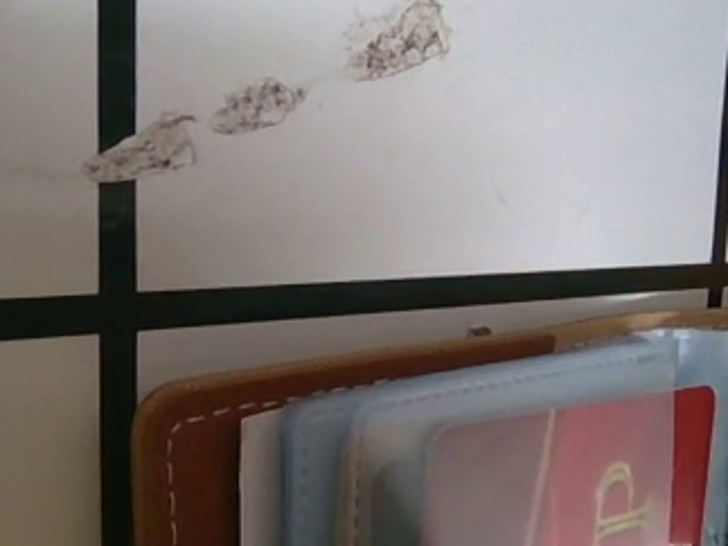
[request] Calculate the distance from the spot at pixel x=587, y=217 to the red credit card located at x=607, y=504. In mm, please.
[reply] I get 39 millimeters.
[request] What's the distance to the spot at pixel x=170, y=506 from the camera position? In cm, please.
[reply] Roughly 8.4 centimeters from the viewpoint.
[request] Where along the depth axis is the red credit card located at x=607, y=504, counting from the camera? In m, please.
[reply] 0.115 meters, roughly.
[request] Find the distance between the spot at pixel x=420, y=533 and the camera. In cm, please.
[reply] It's roughly 9.7 centimeters from the lens.
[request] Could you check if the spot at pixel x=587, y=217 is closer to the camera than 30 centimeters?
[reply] Yes.
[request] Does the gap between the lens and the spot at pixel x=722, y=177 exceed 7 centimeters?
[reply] Yes.
